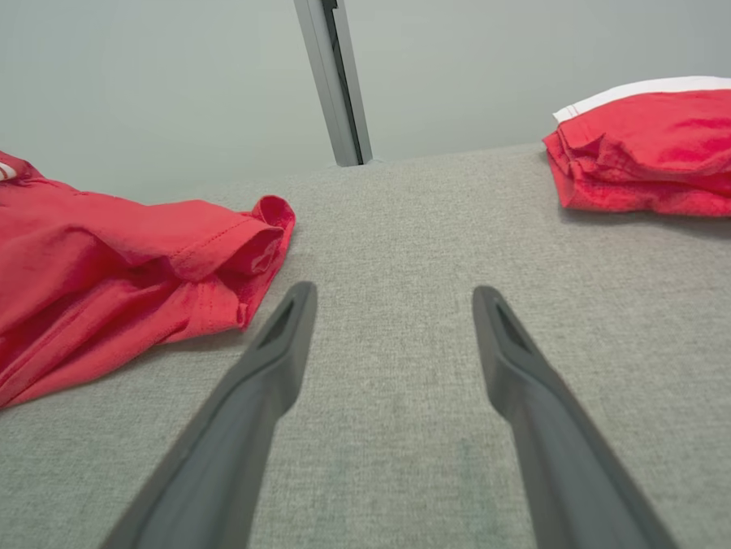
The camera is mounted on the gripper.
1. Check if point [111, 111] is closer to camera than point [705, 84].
no
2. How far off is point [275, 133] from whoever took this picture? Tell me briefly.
64.3 centimeters.
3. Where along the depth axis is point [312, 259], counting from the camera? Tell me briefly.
Estimated at 24.6 centimeters.
